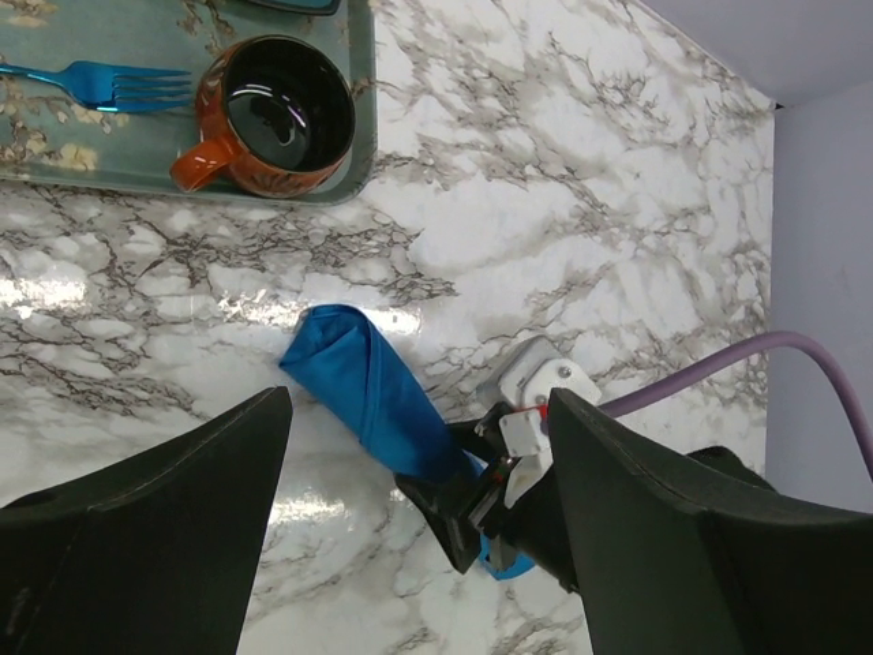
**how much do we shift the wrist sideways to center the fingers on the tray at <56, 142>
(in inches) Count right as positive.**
-7.3

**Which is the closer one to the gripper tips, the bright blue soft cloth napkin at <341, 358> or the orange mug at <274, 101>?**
bright blue soft cloth napkin

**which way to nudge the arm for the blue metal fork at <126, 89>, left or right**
left

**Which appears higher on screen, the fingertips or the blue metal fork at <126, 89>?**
the blue metal fork at <126, 89>

